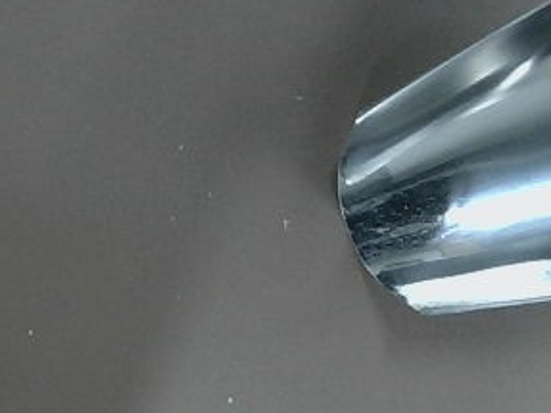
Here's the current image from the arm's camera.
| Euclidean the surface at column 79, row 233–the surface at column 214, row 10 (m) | 0.088 |
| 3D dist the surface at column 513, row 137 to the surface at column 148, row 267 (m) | 0.128 |
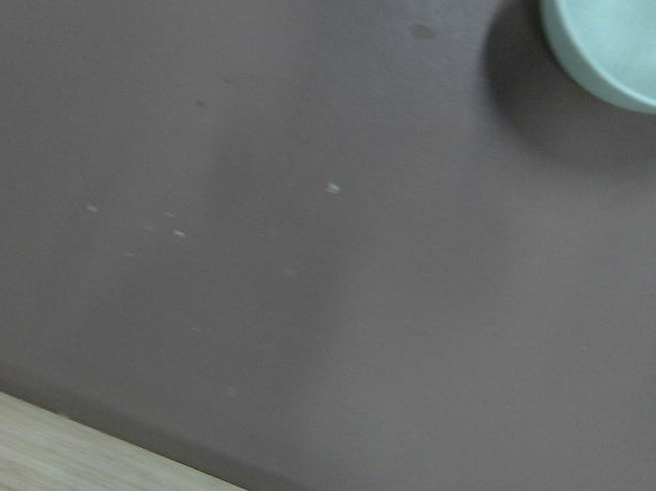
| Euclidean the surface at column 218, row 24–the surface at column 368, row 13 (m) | 0.084 |
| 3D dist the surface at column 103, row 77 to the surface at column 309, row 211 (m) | 0.137 |
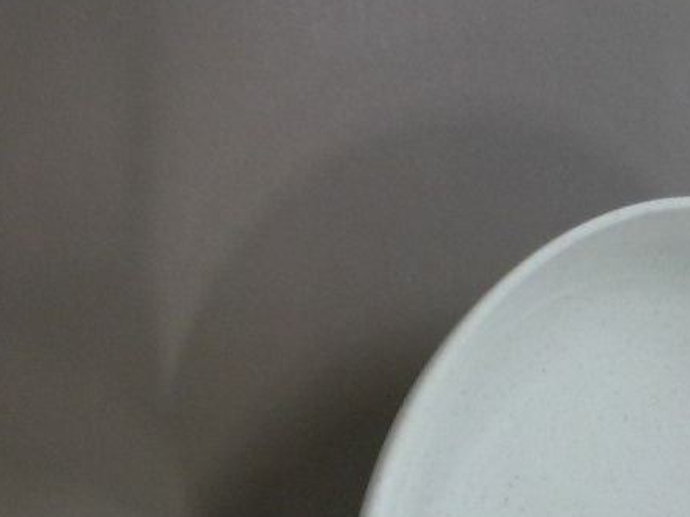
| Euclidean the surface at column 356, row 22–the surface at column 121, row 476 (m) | 0.139 |
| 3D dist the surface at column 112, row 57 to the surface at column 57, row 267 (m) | 0.055 |
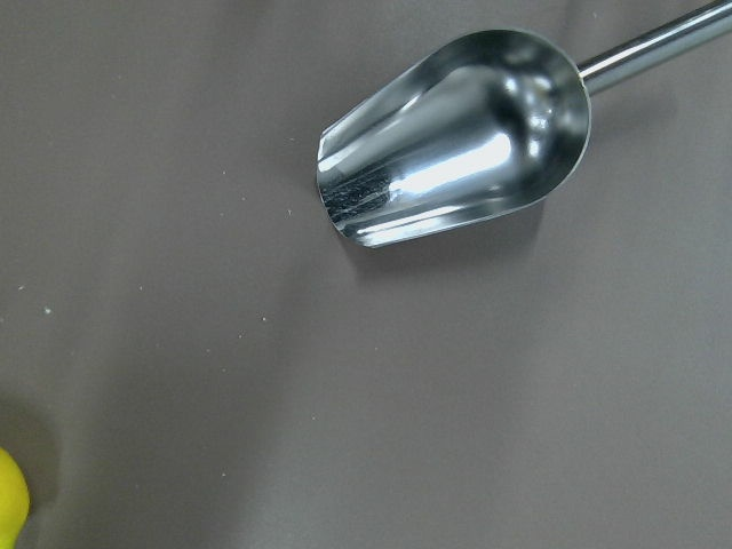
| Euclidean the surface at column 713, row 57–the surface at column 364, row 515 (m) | 0.344 |
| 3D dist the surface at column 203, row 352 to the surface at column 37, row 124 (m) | 0.161 |
